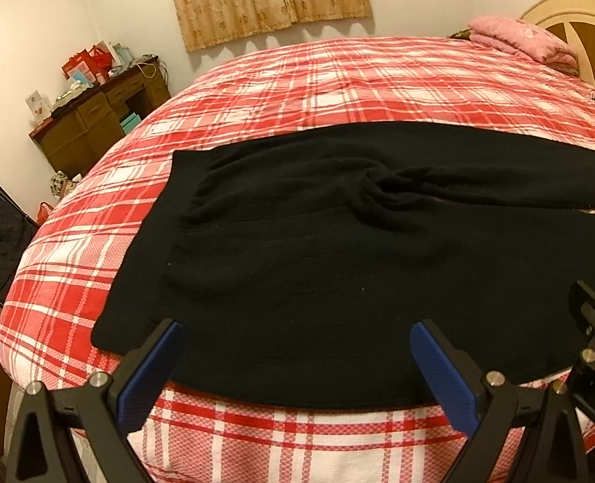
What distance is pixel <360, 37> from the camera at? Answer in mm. Pixel <360, 37> sits about 1700 millimetres away.
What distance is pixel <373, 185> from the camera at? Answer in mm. Pixel <373, 185> sits about 234 millimetres away.
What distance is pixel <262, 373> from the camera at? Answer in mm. Pixel <262, 373> sits about 153 millimetres away.
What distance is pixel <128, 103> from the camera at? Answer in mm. Pixel <128, 103> sits about 1750 millimetres away.
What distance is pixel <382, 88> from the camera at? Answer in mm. Pixel <382, 88> sits about 429 millimetres away.
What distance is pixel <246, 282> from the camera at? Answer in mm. Pixel <246, 282> sits about 190 millimetres away.
